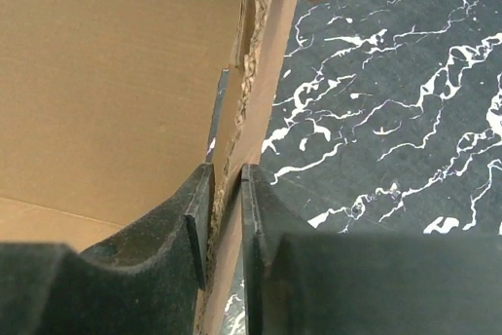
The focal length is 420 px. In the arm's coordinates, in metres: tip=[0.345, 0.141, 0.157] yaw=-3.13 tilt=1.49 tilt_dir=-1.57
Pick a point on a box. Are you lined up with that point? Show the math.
Box: at (51, 7)
Spot straight below the gripper: (225, 173)
Offset right in the image ≈ -0.076 m
Offset up in the image ≈ 0.072 m
Image right, in the arm's axes = (cos(yaw), sin(yaw)) = (cos(-3.13), sin(-3.13)) = (-1.000, -0.012)
Image up, in the arm's axes = (-sin(yaw), cos(yaw)) = (0.012, -1.000)
Move = offset right × image right + offset up × image up = -0.076 × (-1.000, -0.012) + 0.072 × (0.012, -1.000) = (0.077, -0.071) m
Goal = tip + move = (0.345, 0.141) + (0.077, -0.071) = (0.422, 0.070) m
Length of the move = √(0.077² + (-0.071)²) = 0.105 m
Lined up (within 0.02 m)? 0.105 ≥ 0.02, so no
